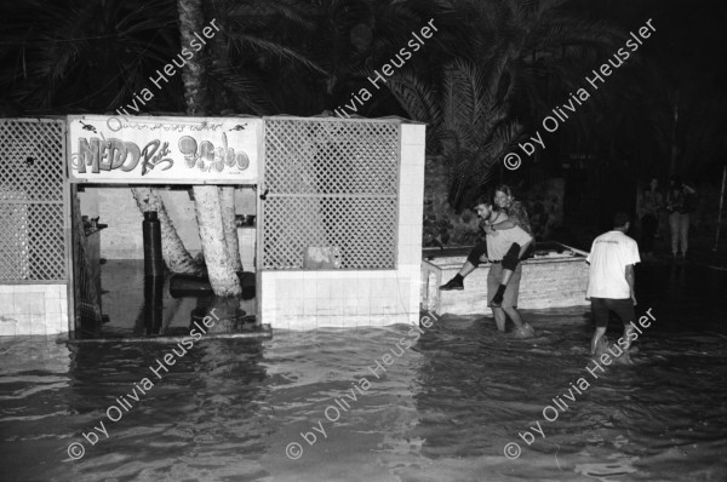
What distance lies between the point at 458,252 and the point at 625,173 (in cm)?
984

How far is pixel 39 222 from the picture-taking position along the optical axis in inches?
356

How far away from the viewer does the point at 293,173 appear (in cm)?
941

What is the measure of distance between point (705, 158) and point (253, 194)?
529 inches

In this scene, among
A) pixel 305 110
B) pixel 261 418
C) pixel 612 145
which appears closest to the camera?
pixel 261 418

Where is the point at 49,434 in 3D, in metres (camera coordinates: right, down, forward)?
(-2.65, 1.63, 6.15)

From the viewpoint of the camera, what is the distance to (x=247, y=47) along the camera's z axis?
44.7ft

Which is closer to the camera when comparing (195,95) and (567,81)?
(195,95)

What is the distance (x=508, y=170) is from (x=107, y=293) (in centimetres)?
1030

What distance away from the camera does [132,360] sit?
823 cm

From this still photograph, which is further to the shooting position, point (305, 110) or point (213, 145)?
point (305, 110)

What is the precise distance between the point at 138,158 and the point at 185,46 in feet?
7.61

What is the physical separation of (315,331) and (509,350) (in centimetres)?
248

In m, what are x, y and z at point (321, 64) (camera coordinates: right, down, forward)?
(-0.81, -3.40, 14.05)

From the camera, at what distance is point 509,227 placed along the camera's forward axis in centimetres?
884

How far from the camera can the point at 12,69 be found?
14.5 m

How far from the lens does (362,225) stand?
31.5ft

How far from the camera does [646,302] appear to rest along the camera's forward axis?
37.4ft

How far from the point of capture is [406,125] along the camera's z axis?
368 inches

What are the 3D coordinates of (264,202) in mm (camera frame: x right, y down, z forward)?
(-1267, -490, 9344)

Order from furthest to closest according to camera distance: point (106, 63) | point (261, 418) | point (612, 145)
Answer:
1. point (612, 145)
2. point (106, 63)
3. point (261, 418)

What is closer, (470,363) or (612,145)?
(470,363)

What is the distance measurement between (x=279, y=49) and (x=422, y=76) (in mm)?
3886
